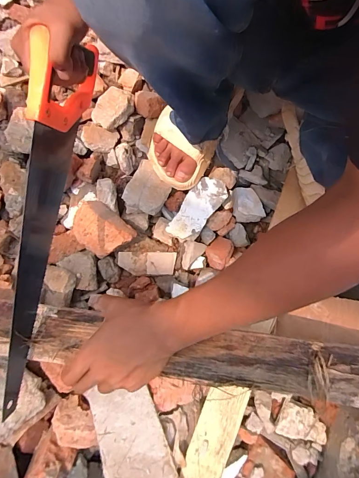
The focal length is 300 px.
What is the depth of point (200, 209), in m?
0.560
